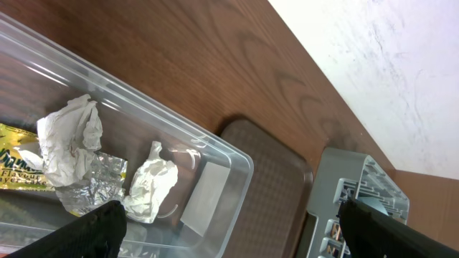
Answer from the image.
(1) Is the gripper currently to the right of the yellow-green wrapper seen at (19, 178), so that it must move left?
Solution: Yes.
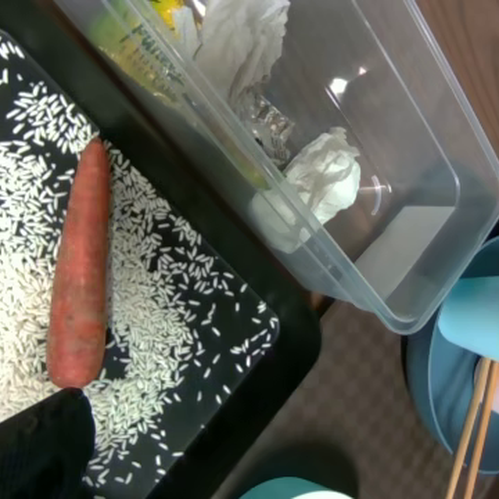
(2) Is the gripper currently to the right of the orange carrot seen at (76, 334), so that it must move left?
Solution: Yes.
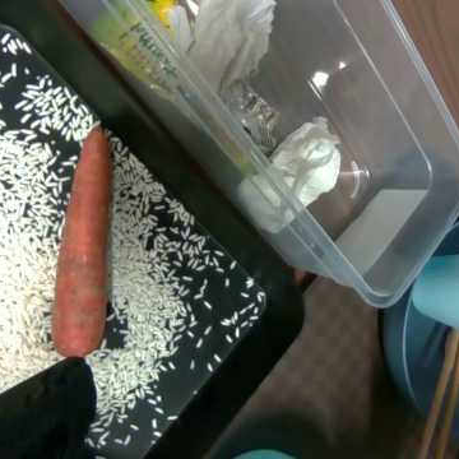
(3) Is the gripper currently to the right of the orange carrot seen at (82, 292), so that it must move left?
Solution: Yes.
